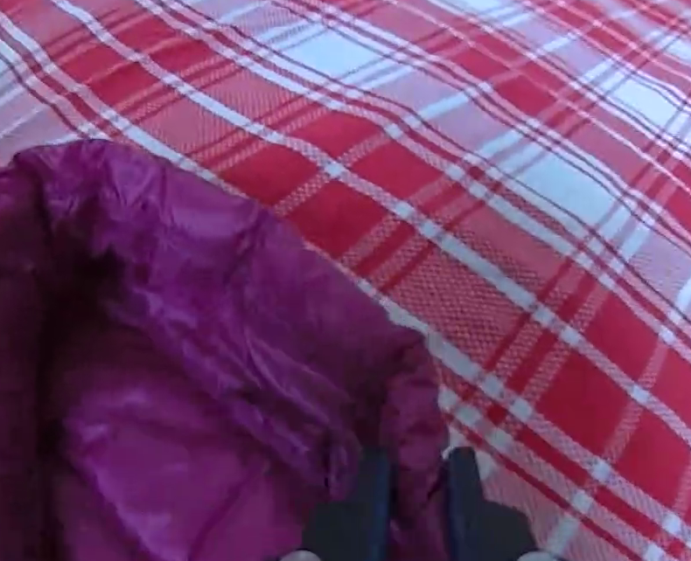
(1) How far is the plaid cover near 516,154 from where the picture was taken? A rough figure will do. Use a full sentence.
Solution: Looking through the camera, the plaid cover near 516,154 is about 269 mm away.
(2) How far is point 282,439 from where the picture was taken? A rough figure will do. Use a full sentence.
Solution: Looking through the camera, point 282,439 is about 150 mm away.
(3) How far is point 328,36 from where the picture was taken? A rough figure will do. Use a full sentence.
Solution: Looking through the camera, point 328,36 is about 311 mm away.
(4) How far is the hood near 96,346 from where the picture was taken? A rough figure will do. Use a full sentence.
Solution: Looking through the camera, the hood near 96,346 is about 161 mm away.
